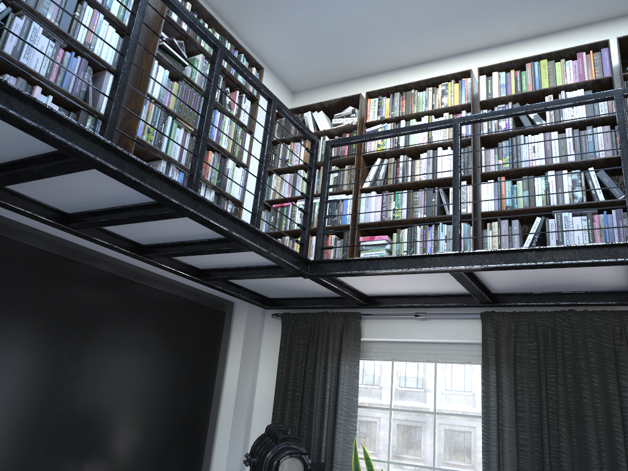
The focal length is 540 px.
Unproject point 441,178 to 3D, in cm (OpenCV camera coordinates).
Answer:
(90, -25, 382)

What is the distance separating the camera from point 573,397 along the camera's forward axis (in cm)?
315

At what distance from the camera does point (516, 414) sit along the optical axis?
3216mm

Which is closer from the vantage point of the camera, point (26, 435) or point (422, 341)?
point (26, 435)

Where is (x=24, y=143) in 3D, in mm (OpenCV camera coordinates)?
(-1122, -271, 2104)

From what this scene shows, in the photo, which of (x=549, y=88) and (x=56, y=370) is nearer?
(x=56, y=370)

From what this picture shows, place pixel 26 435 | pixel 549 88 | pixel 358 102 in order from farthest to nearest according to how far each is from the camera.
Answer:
1. pixel 358 102
2. pixel 549 88
3. pixel 26 435

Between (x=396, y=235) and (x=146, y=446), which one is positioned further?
(x=396, y=235)

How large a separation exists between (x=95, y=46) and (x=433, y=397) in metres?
3.05

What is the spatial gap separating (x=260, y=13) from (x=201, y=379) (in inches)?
110

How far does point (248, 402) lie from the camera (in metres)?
4.18

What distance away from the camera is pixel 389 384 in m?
3.92

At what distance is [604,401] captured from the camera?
3045mm

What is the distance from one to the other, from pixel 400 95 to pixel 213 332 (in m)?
2.33

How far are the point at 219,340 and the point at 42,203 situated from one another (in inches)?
72.3

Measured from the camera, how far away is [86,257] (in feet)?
10.4

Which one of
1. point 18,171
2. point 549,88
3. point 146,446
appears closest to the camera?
point 18,171

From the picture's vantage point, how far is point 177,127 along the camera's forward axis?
11.2ft

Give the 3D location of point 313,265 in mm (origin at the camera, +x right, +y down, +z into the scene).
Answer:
(-2, 315, 3323)

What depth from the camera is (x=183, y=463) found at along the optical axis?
368 cm

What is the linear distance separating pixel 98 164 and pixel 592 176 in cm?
286

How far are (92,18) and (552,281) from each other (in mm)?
2961

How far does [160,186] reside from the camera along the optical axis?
7.54 feet
